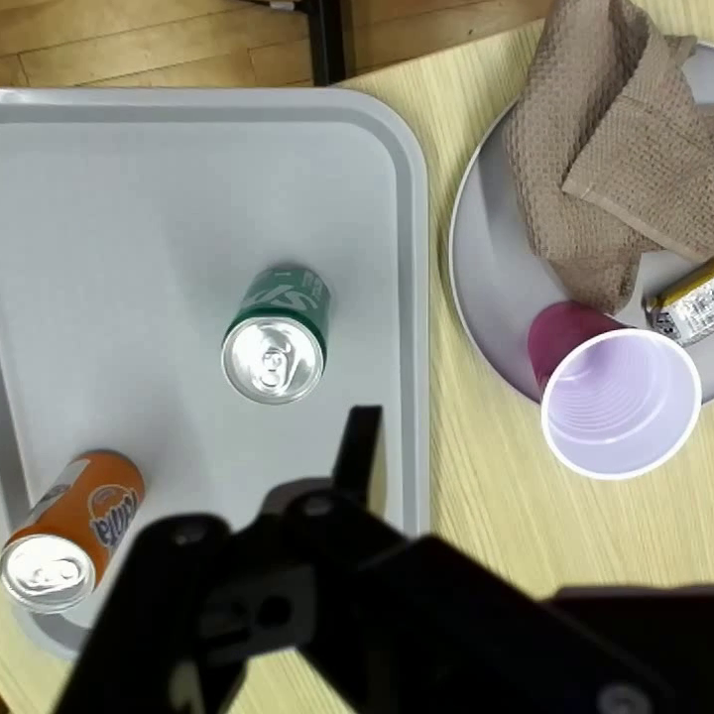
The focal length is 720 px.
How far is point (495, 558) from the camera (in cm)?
57.7
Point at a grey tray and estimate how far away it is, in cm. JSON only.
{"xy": [113, 199], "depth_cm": 45.5}
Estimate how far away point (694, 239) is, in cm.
45.0
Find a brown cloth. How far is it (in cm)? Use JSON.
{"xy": [620, 160], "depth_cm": 41.4}
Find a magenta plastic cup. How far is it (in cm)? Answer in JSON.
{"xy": [620, 388], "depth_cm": 48.2}
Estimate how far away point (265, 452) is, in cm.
52.3
